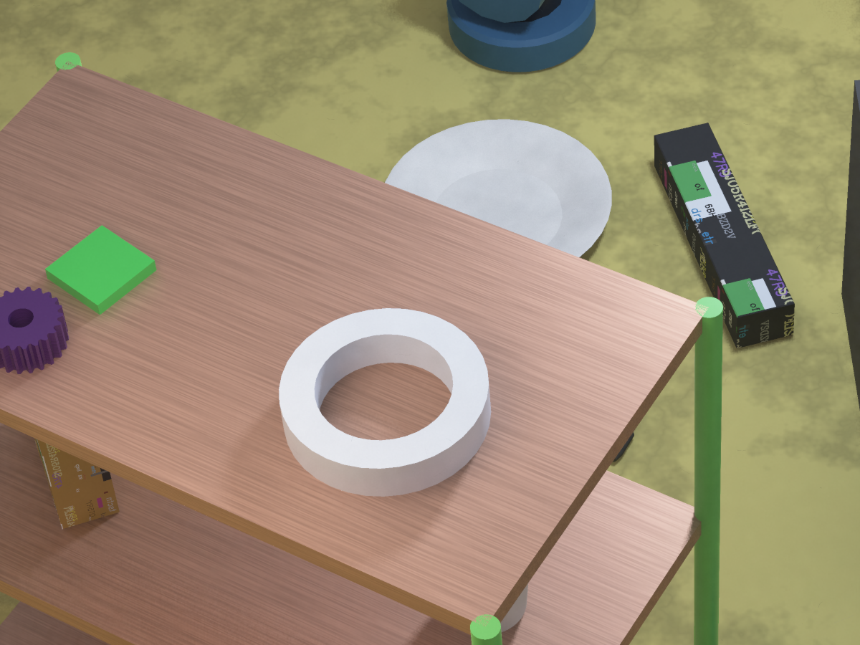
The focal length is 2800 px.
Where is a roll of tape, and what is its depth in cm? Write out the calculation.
Position in the image: (398, 456)
Edge pixels: (281, 412), (488, 392)
Size in pixels = √((488 - 281)² + (412 - 392)²) = 208 px
True size ≈ 11.3 cm
Distance = focal length × true size / size in pixels = 2800 × 11.3 / 208 = 152.1 cm
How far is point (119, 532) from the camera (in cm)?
174.2
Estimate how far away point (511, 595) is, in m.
1.463
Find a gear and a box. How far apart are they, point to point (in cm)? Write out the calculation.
Gear: at (31, 330), depth ≈ 157.7 cm
Box: at (724, 236), depth ≈ 210.2 cm
Difference in the image plane ≈ 45.1 cm
Depth difference = 210.2 - 157.7 = 52.5 cm
Straight-line distance = √(difference in the image plane² + depth difference²) = √(45.1² + 52.5²) = 69.2 cm
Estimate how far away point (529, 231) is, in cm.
216.3
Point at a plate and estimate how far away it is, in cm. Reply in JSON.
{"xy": [513, 180], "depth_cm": 220.2}
